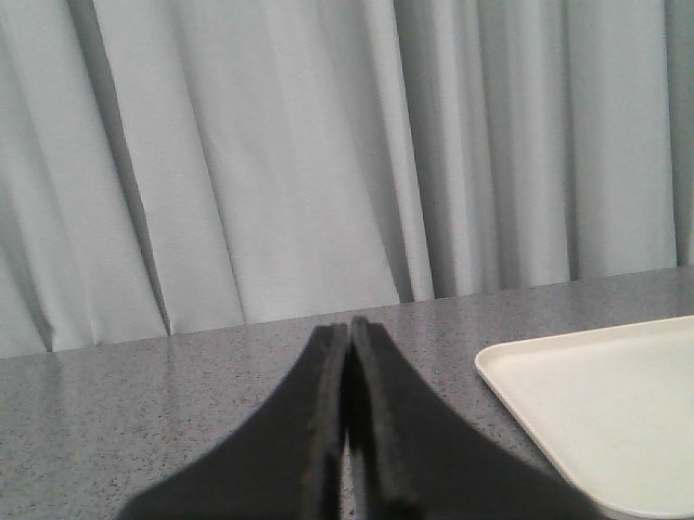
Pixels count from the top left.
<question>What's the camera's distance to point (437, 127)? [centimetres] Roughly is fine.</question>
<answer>Point (437, 127) sits about 65 centimetres away.</answer>
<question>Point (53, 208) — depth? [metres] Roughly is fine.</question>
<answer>The depth is 0.61 metres.</answer>
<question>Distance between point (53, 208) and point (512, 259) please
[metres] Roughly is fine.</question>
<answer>About 0.56 metres apart.</answer>
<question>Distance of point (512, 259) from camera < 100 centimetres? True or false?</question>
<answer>True.</answer>
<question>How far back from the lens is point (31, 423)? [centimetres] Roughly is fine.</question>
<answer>I'd estimate 45 centimetres.</answer>
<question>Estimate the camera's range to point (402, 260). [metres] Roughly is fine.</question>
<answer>Around 0.67 metres.</answer>
